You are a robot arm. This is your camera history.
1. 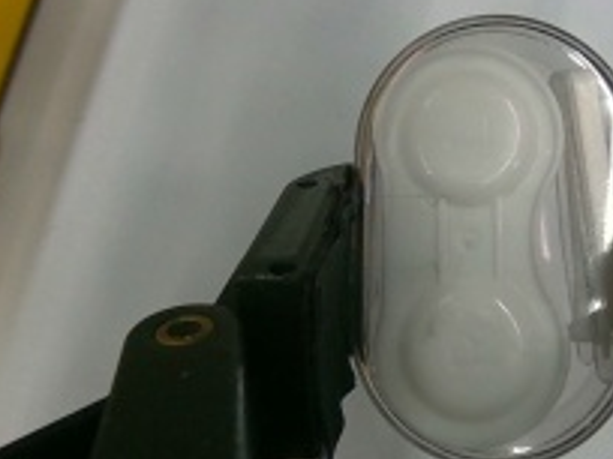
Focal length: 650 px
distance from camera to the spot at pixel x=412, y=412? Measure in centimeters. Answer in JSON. {"value_cm": 8.0}
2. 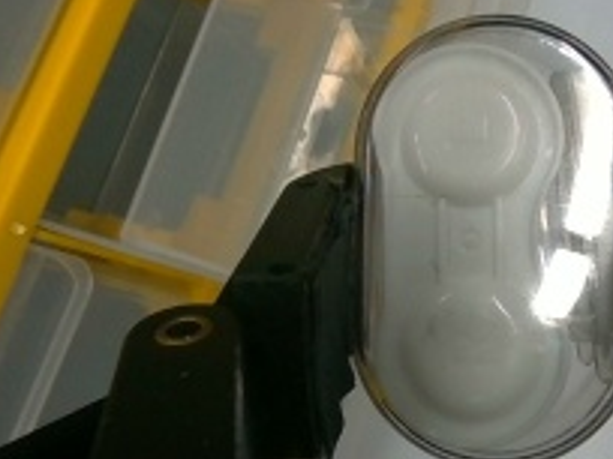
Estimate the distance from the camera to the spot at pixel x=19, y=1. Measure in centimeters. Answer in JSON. {"value_cm": 16.5}
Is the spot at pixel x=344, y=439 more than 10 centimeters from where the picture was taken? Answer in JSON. {"value": true}
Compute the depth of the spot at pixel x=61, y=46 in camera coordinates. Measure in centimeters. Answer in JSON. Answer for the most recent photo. {"value_cm": 16.3}
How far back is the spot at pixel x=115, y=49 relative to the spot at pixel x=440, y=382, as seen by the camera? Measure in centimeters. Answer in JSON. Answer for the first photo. {"value_cm": 15.6}
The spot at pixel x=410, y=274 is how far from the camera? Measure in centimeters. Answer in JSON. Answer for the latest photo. {"value_cm": 8.3}
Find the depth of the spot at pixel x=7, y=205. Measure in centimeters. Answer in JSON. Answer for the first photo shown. {"value_cm": 23.6}
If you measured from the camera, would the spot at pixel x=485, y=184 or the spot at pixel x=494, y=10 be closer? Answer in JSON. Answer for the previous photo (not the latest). {"value": "spot at pixel x=485, y=184"}
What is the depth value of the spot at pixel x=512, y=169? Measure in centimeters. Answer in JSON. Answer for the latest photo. {"value_cm": 7.9}
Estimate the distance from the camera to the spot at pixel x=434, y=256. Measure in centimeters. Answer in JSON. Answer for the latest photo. {"value_cm": 8.1}
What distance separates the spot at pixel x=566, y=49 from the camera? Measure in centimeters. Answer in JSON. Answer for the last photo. {"value_cm": 8.0}
